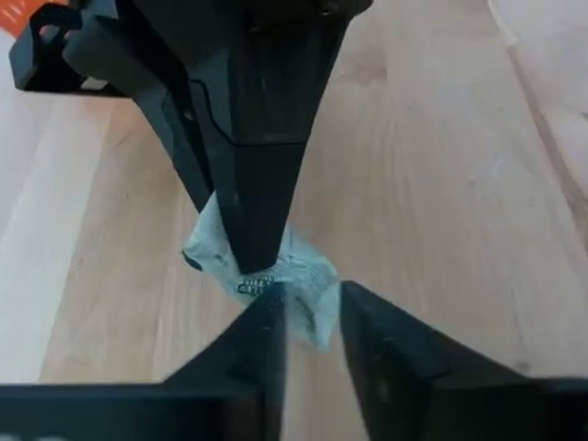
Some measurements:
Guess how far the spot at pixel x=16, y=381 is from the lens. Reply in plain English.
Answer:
The spot at pixel x=16, y=381 has a depth from the camera of 144 mm.
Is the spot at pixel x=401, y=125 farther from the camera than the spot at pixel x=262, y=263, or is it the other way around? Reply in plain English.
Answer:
Looking at the spot at pixel x=401, y=125 and the spot at pixel x=262, y=263, the one further back is the spot at pixel x=401, y=125.
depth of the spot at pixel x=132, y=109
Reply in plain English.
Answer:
The depth of the spot at pixel x=132, y=109 is 207 mm.
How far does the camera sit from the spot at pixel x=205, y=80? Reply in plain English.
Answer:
The camera's distance to the spot at pixel x=205, y=80 comes out to 94 mm.
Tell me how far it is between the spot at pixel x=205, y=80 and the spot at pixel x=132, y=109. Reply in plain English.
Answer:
In the real scene, the spot at pixel x=205, y=80 and the spot at pixel x=132, y=109 are separated by 133 mm, point to point.
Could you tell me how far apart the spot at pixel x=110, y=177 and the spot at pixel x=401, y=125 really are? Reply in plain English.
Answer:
Between the spot at pixel x=110, y=177 and the spot at pixel x=401, y=125, the distance is 134 mm.
